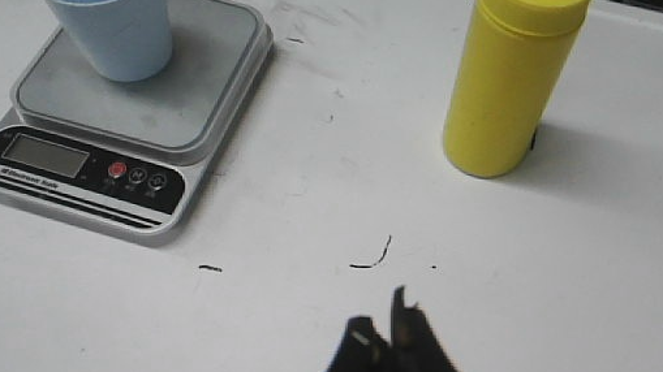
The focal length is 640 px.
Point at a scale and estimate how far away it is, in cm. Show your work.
Location: (91, 151)
Edges: (35, 56), (217, 152)
Size in pixels = sqrt((217 - 35)^2 + (152 - 56)^2) = 206 px
True size: about 14.9 cm
Depth = focal length * true size / size in pixels = 640 * 14.9 / 206 = 46.3 cm
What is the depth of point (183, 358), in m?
0.389
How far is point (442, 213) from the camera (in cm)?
45.5
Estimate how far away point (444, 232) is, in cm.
44.8
